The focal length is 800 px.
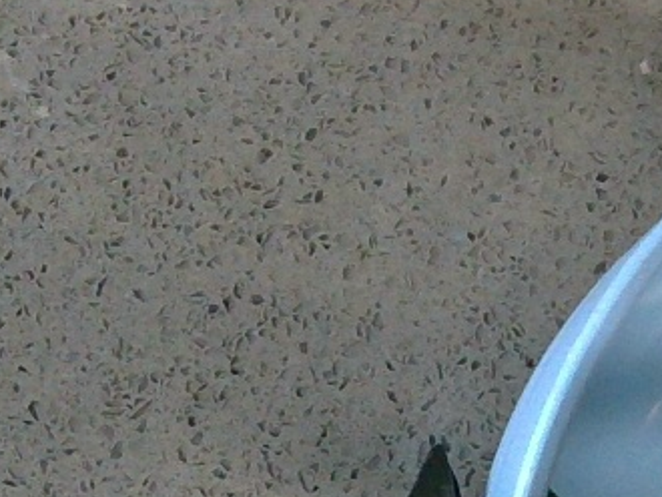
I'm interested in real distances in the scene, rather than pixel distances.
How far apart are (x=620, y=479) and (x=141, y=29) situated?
0.138 meters

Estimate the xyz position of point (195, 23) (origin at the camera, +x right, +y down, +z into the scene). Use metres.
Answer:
(-0.030, -0.050, 0.186)

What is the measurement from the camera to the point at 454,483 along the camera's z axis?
0.087 meters

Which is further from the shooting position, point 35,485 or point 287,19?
point 287,19

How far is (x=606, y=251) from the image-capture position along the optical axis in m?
0.172

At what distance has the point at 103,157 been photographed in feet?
0.577

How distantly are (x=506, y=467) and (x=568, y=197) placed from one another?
10.9 centimetres

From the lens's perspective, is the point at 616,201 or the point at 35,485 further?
the point at 616,201

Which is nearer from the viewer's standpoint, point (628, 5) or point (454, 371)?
point (454, 371)

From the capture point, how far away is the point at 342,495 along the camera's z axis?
15.6 cm

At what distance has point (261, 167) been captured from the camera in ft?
0.577

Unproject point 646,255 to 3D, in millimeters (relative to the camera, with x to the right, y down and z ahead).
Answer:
(31, 1, 77)

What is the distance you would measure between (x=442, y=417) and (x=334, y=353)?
26 mm

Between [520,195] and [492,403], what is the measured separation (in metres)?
0.047

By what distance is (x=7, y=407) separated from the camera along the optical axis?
0.524 feet

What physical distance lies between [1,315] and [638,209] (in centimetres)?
13.7

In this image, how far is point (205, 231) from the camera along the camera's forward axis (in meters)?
0.171

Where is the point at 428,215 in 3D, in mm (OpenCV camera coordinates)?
(21, -7, 174)

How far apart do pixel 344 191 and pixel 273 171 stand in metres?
0.016

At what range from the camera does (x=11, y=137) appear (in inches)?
6.95

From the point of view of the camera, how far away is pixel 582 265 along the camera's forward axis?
0.171m
